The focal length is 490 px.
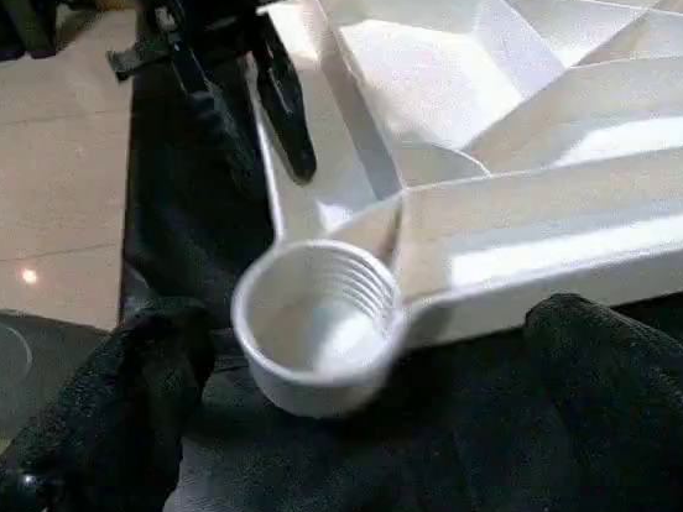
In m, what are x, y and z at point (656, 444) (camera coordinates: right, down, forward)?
(0.040, 0.024, 0.062)

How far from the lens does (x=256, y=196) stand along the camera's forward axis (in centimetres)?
24.3

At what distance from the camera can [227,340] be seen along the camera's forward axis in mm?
192

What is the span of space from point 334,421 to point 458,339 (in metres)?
0.06

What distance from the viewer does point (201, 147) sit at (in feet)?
0.88

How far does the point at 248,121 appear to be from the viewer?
0.908ft

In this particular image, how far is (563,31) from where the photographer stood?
337 mm

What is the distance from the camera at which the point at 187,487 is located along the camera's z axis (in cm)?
15.6

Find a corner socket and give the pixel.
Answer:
[314,323]

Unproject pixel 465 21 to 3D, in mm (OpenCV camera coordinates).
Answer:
(89, -169, 355)

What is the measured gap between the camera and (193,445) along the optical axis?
165 mm

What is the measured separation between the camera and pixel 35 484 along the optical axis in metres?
0.05
